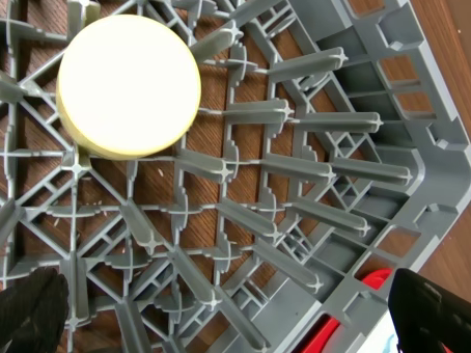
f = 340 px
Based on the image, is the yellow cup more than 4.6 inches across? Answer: no
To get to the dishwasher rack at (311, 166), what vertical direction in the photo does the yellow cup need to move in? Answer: down
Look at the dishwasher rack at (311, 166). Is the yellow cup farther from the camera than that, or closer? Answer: closer
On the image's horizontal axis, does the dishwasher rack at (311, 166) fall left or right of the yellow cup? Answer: right
